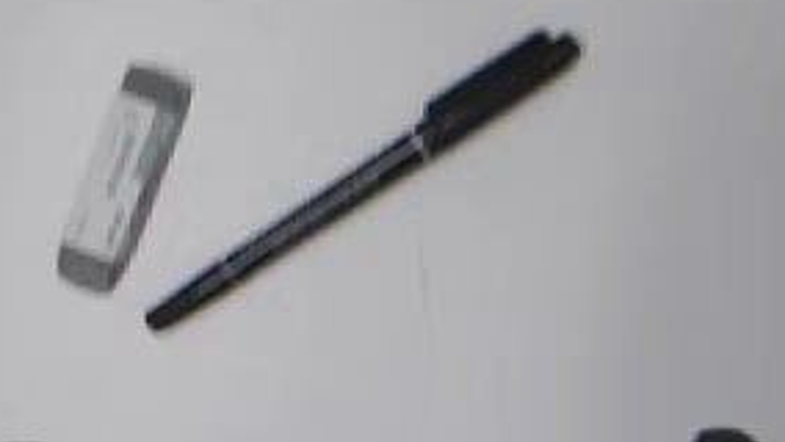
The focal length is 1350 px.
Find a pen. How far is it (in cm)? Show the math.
Pixel: (534, 62)
Endpoints: (146, 317), (571, 38)
Apparent size = sqrt((571 - 146)^2 + (317 - 38)^2) = 508 px
Real size ≈ 13.5 cm
Distance from the camera = focal length * real size / apparent size = 1350 * 13.5 / 508 = 35.9 cm
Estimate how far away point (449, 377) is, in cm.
36.7
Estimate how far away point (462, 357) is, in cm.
36.6
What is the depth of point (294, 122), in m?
0.365
